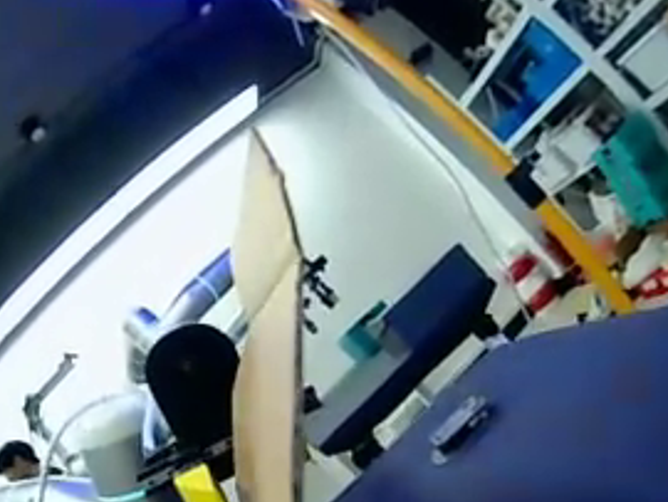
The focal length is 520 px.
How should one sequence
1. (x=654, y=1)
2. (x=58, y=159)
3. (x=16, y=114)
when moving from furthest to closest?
1. (x=58, y=159)
2. (x=16, y=114)
3. (x=654, y=1)

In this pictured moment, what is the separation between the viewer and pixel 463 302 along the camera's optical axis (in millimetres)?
1428

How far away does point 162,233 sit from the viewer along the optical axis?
3330 millimetres

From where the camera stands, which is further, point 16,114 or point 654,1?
point 16,114

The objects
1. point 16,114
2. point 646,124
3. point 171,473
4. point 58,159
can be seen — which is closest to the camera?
point 171,473

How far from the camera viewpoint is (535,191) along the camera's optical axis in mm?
902

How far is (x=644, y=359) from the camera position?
378 millimetres

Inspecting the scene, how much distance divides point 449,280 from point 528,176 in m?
0.60

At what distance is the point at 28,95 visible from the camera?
8.628ft

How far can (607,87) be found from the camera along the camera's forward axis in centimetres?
246.3

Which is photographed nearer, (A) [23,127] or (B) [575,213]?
(A) [23,127]

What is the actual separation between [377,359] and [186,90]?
2.53 metres

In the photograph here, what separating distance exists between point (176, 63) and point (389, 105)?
1.54 metres

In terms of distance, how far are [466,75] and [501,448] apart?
11.816 ft

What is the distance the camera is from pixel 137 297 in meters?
3.17

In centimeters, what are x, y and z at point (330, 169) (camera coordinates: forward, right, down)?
(360.6, -2.0, -57.4)

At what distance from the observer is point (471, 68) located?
3.58 meters

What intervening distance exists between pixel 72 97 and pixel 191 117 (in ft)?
2.75

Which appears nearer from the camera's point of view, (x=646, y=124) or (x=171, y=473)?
(x=171, y=473)

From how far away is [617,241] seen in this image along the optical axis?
2.66 m

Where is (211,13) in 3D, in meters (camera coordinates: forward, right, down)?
(3.427, -0.827, -1.767)

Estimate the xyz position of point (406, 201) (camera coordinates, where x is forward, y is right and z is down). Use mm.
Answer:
(3599, 507, -353)

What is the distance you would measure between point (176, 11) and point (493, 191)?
2.48 m
